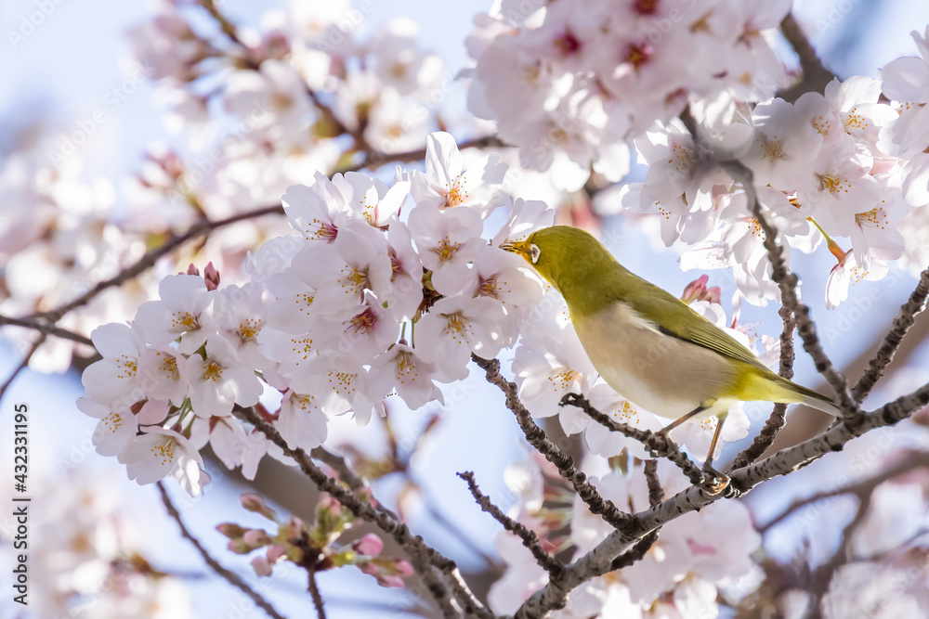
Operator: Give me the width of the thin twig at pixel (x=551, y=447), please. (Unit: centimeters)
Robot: ~0.5 cm
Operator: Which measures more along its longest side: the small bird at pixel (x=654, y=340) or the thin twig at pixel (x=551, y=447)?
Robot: the small bird
